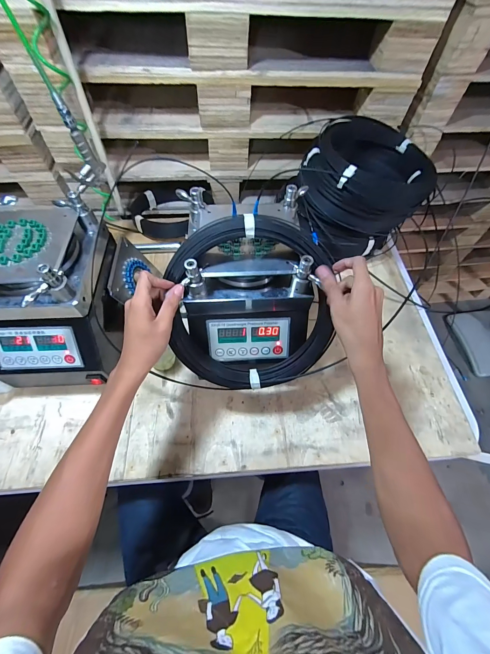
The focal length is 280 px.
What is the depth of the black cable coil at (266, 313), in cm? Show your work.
Opposite edges: (247, 213), (246, 388)
Real size: about 29.7 cm
Apparent size = sqrt((247 - 246)^2 + (388 - 213)^2) = 175 px
Distance from the camera = focal length * real size / apparent size = 280 * 29.7 / 175 = 47.5 cm
